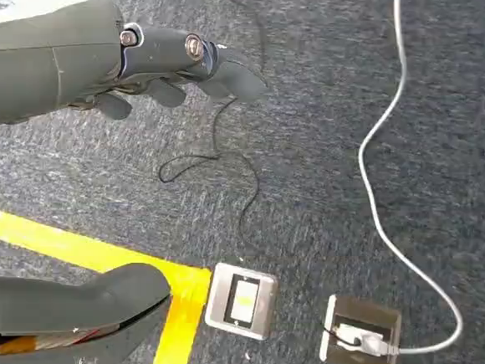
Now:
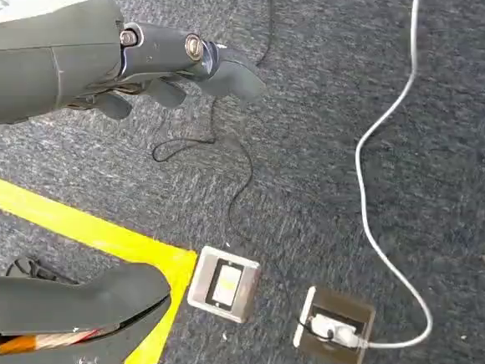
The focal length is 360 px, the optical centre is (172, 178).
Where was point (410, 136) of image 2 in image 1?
[410, 137]
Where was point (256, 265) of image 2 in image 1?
[272, 278]
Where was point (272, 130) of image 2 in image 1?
[274, 143]
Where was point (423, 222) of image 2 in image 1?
[436, 219]
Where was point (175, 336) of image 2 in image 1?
[195, 360]
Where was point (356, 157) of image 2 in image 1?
[360, 162]
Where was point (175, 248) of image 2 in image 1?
[188, 267]
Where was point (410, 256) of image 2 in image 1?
[427, 255]
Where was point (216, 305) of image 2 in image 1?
[236, 323]
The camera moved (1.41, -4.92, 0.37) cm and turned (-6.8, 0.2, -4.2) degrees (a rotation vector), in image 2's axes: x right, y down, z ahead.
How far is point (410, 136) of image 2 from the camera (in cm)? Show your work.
Same point in image 1: (410, 137)
Lens distortion: small
Without the rotation = (410, 137) rotated by (6.8, -0.2, 4.2) degrees = (416, 111)
Shift in y = 111 - 136 = -25 px
Pixels from centre = 111 - 178 = -67 px
Depth = (focal length × move down - pixels from centre × move ahead) / shift = (360 × (-4.92) - (-67) × 0.37) / (-25) = (-1771.2 - (-24.79)) / (-25) = -1746.41 / (-25) = 69.9 cm
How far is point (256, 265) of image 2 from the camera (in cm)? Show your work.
Same point in image 1: (272, 278)
Lens distortion: small
Without the rotation = (272, 278) rotated by (6.8, -0.2, 4.2) degrees = (262, 240)
Shift in y = 240 - 265 = -25 px
Pixels from centre = 240 - 178 = 62 px
Depth = (focal length × move down - pixels from centre × move ahead) / shift = (360 × (-4.92) - 62 × 0.37) / (-25) = (-1771.2 - 22.94) / (-25) = -1794.14 / (-25) = 71.8 cm
